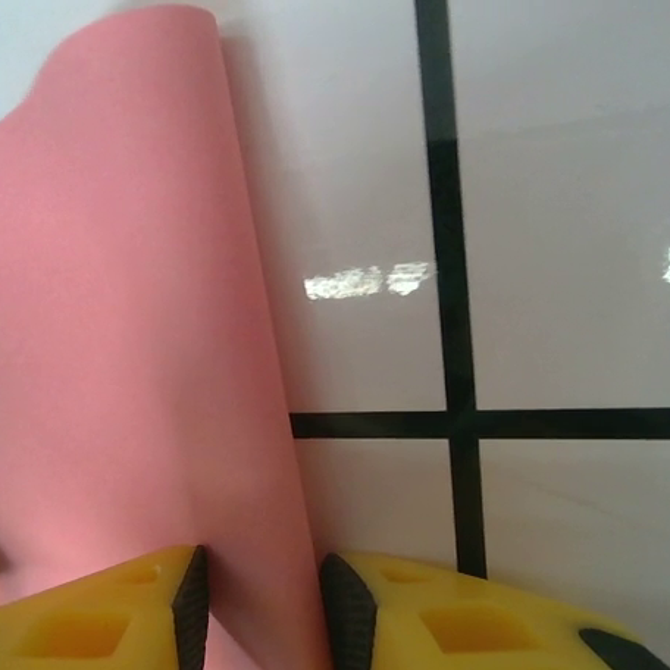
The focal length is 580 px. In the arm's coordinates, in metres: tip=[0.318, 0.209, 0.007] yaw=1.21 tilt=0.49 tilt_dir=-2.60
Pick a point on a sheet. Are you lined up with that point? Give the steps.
Sheet: at (72, 338)
Where the gripper would land: (275, 573)
Error right in the image ≈ -0.035 m
Error up in the image ≈ 0.037 m
Image right, in the arm's axes = (cos(yaw), sin(yaw)) = (cos(1.21), sin(1.21)) = (0.353, 0.936)
Image up, in the arm's axes = (-sin(yaw), cos(yaw)) = (-0.936, 0.353)
Move = error right × image right + error up × image up = -0.035 × (0.353, 0.936) + 0.037 × (-0.936, 0.353) = (-0.047, -0.020) m
Goal = tip + move = (0.318, 0.209) + (-0.047, -0.020) = (0.271, 0.189) m
Distance to move = √((-0.047)² + (-0.020)²) = 0.051 m
Lined up (within 0.02 m)? 0.051 ≥ 0.02, so no
